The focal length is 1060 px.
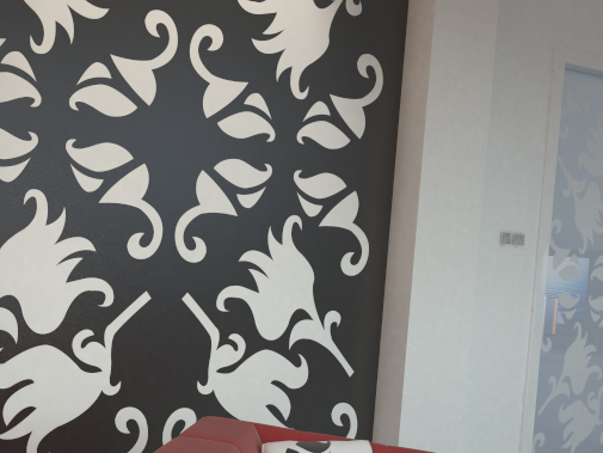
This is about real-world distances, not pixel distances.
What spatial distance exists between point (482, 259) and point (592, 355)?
1.11 meters

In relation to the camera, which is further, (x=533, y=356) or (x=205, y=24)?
(x=533, y=356)

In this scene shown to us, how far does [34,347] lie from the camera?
4.22 meters

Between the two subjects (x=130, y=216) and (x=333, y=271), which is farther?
(x=333, y=271)

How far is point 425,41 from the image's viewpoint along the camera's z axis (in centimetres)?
510

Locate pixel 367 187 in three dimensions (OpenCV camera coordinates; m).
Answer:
(0.31, -0.19, 5.12)

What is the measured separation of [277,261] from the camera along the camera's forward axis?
485cm

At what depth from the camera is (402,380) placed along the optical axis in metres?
5.02

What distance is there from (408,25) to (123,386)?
87.6 inches

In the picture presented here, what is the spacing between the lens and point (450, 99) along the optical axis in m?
5.14

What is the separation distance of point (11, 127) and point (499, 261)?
8.83ft

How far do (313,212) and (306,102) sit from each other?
508 millimetres

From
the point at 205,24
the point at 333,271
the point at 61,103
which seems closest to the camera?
the point at 61,103

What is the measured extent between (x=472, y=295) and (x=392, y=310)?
419 mm

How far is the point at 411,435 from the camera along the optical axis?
5052 millimetres

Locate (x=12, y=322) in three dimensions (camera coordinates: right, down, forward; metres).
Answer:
(-1.15, 0.38, 4.16)

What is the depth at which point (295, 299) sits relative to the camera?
4.91 metres

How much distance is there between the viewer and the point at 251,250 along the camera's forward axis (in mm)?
4770

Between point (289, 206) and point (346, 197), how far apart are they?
0.33m

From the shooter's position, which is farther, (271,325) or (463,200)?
(463,200)

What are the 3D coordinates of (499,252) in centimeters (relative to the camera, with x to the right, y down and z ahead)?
(104, 14, 561)

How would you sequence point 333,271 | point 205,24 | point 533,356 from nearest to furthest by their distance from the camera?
point 205,24 < point 333,271 < point 533,356

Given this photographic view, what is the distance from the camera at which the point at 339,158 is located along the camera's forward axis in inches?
198
